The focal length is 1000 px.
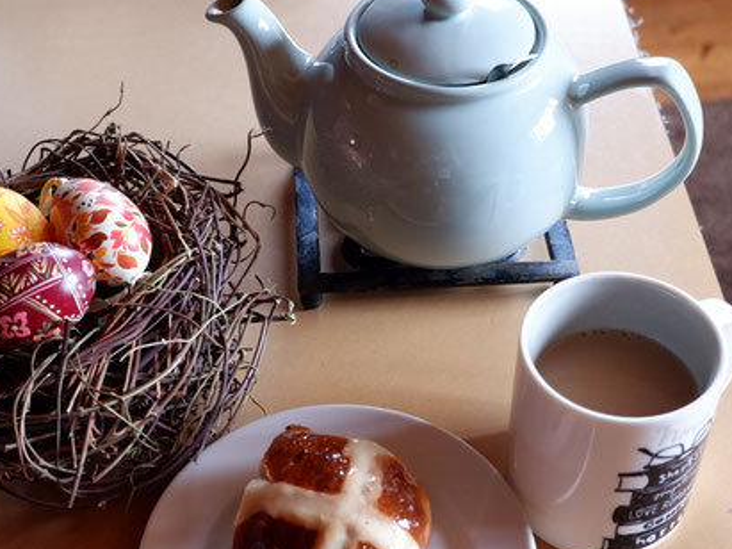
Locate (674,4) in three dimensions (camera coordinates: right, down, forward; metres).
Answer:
(0.55, -0.48, 1.85)

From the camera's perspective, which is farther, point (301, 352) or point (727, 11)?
point (727, 11)

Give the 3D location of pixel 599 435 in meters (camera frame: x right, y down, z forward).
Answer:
(0.11, 0.08, 0.48)

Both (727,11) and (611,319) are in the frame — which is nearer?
(611,319)

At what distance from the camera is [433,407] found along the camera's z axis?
624 millimetres

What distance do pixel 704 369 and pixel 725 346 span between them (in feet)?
0.06

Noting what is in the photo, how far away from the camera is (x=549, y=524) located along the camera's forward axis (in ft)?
1.77

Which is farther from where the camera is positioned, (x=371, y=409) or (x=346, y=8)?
(x=346, y=8)

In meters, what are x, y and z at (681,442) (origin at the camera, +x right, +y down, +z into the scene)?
(0.15, 0.08, 0.48)

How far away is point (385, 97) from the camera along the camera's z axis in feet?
1.87

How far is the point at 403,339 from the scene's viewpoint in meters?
0.67

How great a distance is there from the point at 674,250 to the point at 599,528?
0.85 ft

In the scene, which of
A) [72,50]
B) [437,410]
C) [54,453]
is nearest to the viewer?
[54,453]

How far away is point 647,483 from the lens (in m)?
0.50

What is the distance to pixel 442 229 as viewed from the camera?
59 centimetres

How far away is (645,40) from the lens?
1.78 m

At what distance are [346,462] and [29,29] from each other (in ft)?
2.06

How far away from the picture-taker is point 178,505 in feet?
1.77

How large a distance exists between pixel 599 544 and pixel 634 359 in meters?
0.10

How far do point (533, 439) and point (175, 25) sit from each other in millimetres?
600

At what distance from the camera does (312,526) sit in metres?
0.48

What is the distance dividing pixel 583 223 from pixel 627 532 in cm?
27

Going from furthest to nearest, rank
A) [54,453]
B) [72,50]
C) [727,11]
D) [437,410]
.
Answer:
[727,11]
[72,50]
[437,410]
[54,453]
